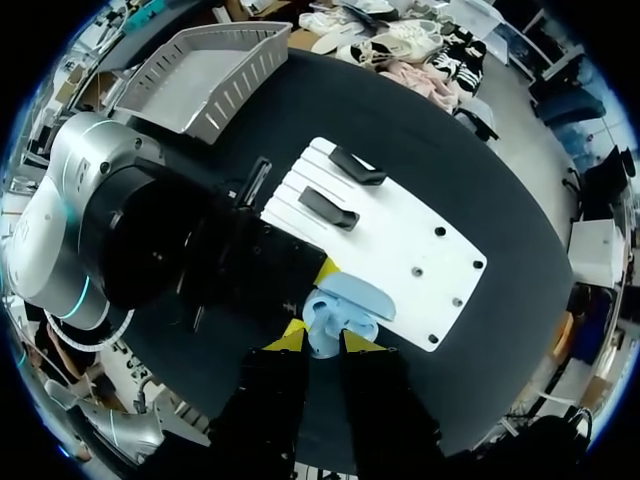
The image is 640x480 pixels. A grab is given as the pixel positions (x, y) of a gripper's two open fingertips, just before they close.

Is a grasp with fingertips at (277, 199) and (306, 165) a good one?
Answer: No

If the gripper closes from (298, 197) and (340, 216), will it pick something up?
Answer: No

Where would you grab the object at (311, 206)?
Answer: [[318, 227], [338, 196]]

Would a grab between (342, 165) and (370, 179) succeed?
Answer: No

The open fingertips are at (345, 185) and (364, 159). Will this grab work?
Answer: Yes

